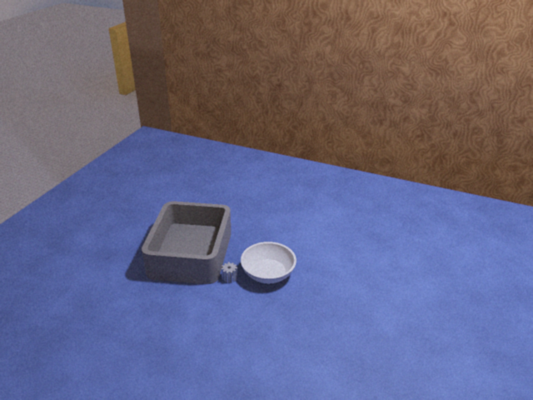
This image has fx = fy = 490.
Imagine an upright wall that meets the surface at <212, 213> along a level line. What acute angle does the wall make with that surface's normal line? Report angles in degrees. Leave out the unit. 90
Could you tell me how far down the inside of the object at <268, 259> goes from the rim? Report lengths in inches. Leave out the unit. 0.9
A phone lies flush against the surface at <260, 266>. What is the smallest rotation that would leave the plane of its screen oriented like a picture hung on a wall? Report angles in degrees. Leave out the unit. 89
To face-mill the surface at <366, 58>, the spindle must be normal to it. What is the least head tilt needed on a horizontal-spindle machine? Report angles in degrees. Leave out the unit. 0
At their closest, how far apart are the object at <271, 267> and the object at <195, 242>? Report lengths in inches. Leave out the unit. 1.3
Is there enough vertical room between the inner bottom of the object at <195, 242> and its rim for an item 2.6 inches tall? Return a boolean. false
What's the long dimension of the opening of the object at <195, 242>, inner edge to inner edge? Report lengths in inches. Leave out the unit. 4.9
